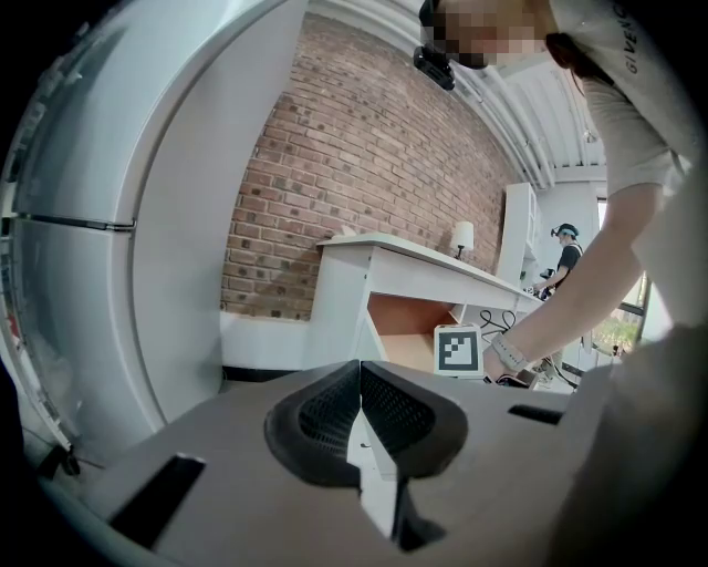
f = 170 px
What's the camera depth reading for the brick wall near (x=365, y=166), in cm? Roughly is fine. 76 cm
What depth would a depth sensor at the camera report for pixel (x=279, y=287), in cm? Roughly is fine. 72 cm
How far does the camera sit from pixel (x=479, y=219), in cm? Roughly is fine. 123 cm
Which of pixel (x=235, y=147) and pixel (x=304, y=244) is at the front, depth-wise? pixel (x=235, y=147)
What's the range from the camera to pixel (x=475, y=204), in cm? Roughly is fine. 117 cm
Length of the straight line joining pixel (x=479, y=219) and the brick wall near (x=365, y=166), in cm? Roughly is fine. 113 cm
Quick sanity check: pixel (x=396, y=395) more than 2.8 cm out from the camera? yes
